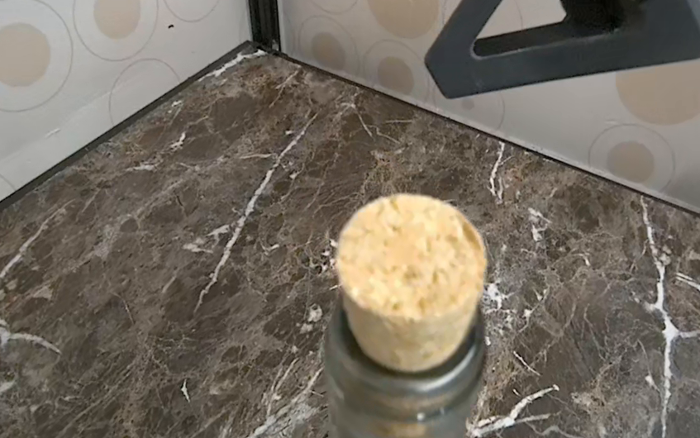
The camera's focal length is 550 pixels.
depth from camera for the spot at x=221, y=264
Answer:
Somewhere near 20.7 in.
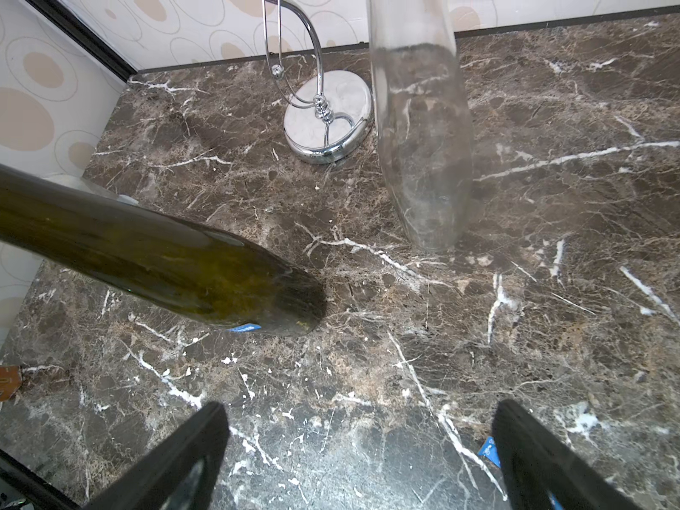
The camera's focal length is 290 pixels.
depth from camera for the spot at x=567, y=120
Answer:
Somewhere near 12.5 in.
